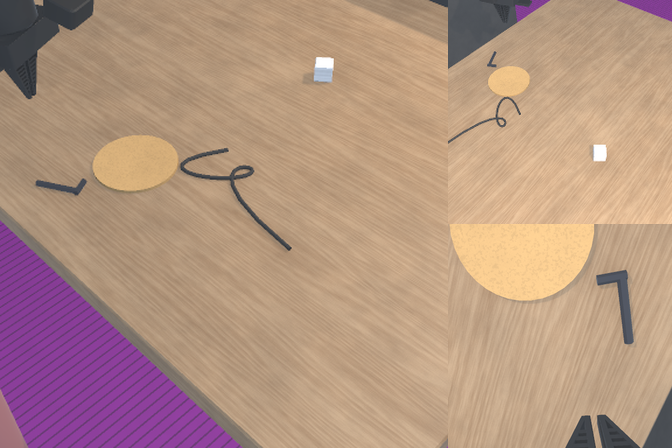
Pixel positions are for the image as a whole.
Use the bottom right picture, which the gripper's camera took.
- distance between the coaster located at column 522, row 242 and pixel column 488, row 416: 14.5cm.
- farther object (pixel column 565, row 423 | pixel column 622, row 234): Pixel column 565, row 423.
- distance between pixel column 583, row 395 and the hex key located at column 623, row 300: 8.4cm.
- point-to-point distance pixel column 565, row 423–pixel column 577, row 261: 13.5cm.
